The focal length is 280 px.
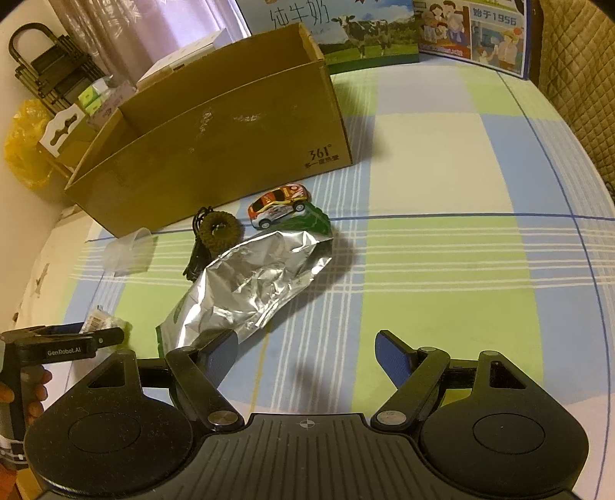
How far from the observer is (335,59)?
0.40 meters

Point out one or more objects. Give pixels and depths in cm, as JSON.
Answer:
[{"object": "foil pouch", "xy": [250, 284], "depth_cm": 22.3}, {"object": "cardboard box", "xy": [215, 139], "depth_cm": 24.3}, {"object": "toy car", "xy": [278, 205], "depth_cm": 27.6}]

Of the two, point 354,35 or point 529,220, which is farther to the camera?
point 354,35

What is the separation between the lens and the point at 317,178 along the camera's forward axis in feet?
0.99

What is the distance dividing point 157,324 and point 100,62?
196.4cm

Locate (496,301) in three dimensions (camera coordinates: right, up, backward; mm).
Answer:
(146, -27, -187)

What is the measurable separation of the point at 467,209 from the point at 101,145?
0.47 meters

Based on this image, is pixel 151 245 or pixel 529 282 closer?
pixel 529 282

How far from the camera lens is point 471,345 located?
0.585 ft

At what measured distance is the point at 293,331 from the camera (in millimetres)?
225

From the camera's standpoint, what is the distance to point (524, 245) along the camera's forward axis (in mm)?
199

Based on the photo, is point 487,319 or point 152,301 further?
point 152,301

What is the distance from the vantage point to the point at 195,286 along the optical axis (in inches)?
8.64

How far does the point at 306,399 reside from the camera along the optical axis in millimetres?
195

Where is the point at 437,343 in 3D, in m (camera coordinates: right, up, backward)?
(0.094, -0.055, -0.188)

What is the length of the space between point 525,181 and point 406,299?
189 mm

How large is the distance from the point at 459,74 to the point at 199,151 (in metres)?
0.42

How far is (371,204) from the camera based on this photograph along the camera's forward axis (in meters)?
0.27
